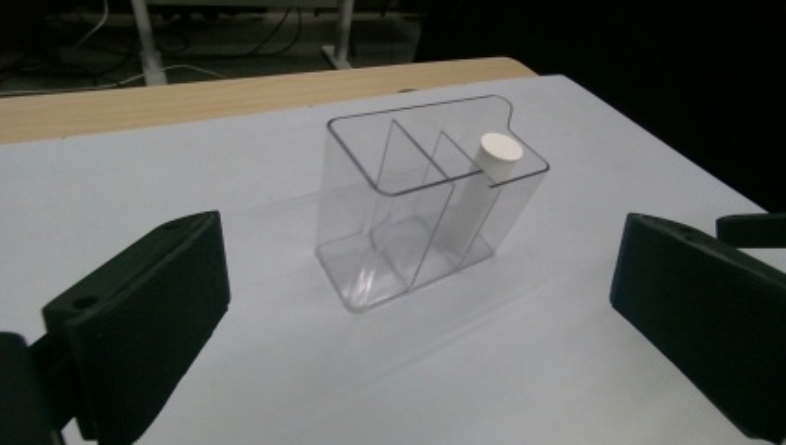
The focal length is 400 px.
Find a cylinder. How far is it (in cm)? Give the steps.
Pixel: (499, 156)
Opposite edges: (445, 246), (507, 136)
Apparent size = √((507 − 445)² + (246 − 136)²) = 126 px
Physical size ≈ 7.9 cm
Distance from the camera = focal length × physical size ÷ apparent size = 400 × 7.9 ÷ 126 = 25.1 cm
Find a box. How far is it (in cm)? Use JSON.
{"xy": [371, 251], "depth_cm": 20.8}
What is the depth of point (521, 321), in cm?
27.1
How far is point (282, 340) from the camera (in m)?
0.229
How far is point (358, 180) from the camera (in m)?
0.189
